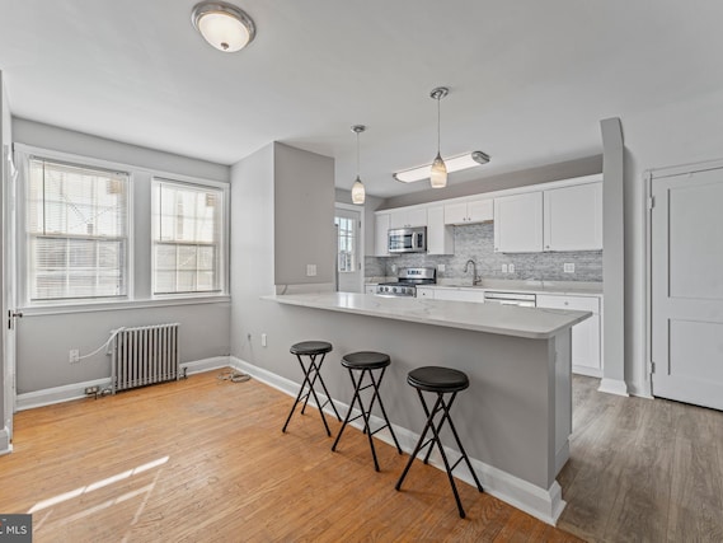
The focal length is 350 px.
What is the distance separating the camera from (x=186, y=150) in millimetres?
3794

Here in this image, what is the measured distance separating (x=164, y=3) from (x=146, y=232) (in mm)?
2577

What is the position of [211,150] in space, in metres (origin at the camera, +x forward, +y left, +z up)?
(3.81, 1.67, 1.34)

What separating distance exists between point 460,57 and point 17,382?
439 centimetres

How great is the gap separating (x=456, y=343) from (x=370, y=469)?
3.13ft

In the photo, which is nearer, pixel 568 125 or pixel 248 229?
pixel 568 125

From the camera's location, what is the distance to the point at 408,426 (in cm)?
241

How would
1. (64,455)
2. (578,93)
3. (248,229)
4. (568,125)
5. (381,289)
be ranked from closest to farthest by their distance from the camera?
(64,455)
(578,93)
(568,125)
(248,229)
(381,289)

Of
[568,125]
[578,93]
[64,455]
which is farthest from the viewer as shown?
[568,125]

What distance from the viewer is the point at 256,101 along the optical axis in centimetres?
271

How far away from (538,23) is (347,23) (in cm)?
102

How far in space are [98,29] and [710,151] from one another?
4.48 m

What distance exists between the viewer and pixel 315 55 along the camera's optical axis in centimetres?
216

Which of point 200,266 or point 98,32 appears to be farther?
point 200,266

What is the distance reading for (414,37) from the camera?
79.0 inches

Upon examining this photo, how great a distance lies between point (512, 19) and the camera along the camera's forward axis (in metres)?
1.87

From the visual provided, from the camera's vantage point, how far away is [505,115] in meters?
3.06

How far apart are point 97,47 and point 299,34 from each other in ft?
4.00

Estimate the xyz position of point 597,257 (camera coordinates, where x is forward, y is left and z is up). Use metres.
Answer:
(4.41, -2.91, 0.17)

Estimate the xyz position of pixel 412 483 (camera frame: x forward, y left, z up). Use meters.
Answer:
(2.05, -0.29, -1.24)

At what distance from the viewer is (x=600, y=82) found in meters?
2.54

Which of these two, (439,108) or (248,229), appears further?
(248,229)

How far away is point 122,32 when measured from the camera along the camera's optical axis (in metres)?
1.90
